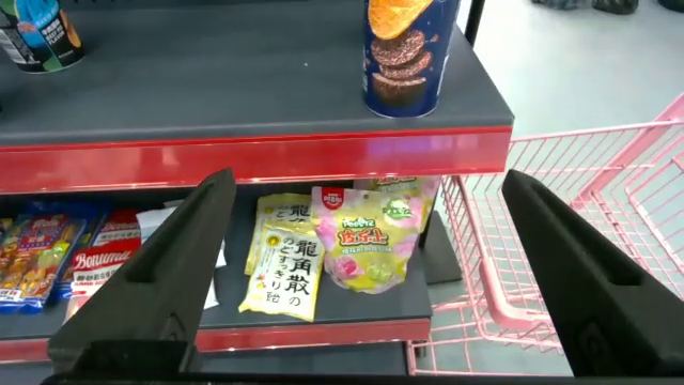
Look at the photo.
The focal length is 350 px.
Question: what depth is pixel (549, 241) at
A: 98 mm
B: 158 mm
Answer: A

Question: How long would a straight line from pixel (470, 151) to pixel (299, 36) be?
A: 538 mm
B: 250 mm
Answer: B

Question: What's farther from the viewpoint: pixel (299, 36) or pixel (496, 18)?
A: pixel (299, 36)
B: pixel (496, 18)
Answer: B

